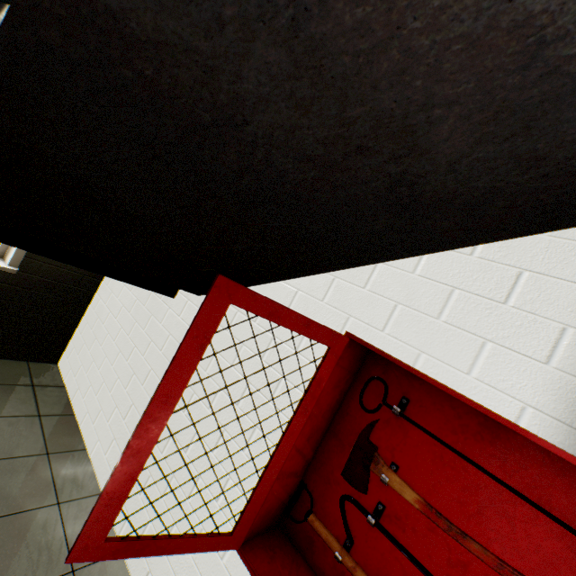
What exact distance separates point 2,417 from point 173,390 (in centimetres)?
279

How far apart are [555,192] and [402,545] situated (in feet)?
4.63

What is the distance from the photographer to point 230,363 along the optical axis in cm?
197

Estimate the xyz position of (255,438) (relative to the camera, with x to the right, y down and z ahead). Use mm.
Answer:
(-192, 881, 1684)

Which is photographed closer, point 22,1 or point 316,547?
point 22,1

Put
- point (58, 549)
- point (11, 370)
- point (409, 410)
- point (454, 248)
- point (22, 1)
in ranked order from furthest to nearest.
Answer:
point (11, 370)
point (58, 549)
point (454, 248)
point (409, 410)
point (22, 1)

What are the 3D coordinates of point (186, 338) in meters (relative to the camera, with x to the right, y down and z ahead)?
(-0.31, 0.16, 0.89)

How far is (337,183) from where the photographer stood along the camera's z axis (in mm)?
998

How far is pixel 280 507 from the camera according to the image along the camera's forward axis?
1393 mm

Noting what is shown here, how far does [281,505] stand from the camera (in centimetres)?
139

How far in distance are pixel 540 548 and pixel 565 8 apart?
146 centimetres

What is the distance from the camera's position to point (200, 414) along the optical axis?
1986mm

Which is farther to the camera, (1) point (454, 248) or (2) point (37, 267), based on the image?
(2) point (37, 267)

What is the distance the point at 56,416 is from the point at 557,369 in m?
3.82

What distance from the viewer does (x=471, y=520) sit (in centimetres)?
106

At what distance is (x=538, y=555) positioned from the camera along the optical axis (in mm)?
942

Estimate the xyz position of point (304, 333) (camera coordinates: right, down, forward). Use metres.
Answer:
(0.06, 0.17, 1.10)

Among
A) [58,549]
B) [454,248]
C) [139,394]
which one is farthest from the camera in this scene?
[139,394]

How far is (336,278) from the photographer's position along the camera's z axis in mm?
1710

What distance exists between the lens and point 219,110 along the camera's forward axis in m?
0.76

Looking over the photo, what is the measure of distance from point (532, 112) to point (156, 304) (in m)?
2.81

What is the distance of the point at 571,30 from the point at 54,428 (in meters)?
3.88

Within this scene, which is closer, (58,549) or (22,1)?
(22,1)
